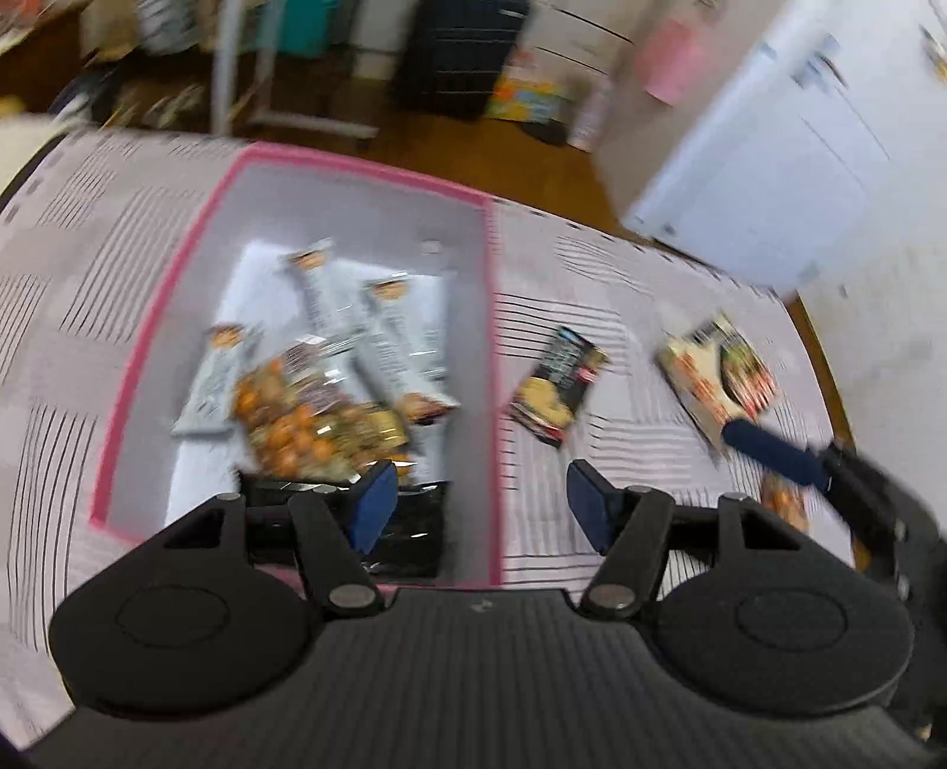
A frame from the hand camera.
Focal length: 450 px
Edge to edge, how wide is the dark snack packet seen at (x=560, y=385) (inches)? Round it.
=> 2 in
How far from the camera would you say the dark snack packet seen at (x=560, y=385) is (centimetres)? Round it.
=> 39 cm
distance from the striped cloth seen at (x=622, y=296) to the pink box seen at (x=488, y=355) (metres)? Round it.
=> 0.29 m
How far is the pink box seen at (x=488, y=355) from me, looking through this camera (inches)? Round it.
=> 11 in
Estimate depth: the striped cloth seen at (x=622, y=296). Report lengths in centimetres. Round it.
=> 50 cm
